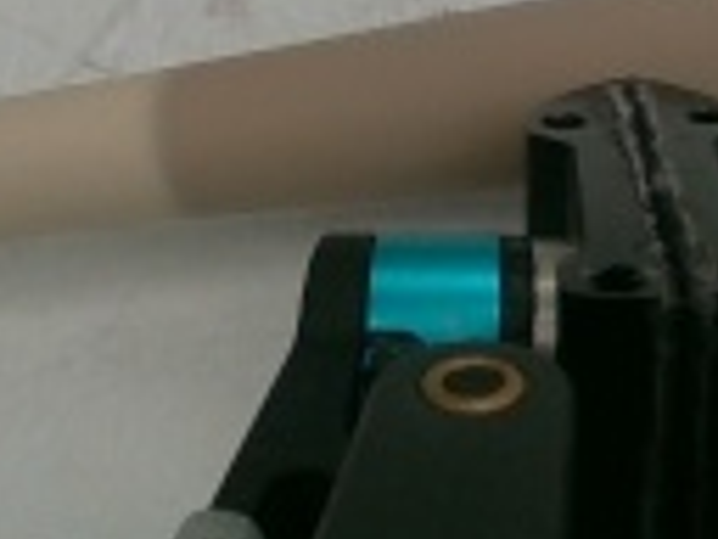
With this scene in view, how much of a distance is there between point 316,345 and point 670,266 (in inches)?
0.89

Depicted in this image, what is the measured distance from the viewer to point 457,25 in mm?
98

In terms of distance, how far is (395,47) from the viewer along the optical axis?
3.86 inches

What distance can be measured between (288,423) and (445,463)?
1.5cm

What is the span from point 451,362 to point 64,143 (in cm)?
5.5

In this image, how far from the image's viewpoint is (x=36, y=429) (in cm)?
12.1

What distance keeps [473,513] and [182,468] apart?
0.203 ft

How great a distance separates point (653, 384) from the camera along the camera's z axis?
70 mm

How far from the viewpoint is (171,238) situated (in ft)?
0.415

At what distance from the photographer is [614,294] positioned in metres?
0.069

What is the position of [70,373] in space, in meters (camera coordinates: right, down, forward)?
(-0.027, 0.010, 0.123)

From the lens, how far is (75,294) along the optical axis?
12.7cm

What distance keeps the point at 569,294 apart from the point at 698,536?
0.017 m

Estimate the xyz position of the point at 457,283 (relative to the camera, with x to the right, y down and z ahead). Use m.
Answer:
(0.006, 0.001, 0.076)

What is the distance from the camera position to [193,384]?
119 mm

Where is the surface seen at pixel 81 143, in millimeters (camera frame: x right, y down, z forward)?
(-24, -11, 111)

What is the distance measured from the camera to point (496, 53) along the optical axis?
0.095 m
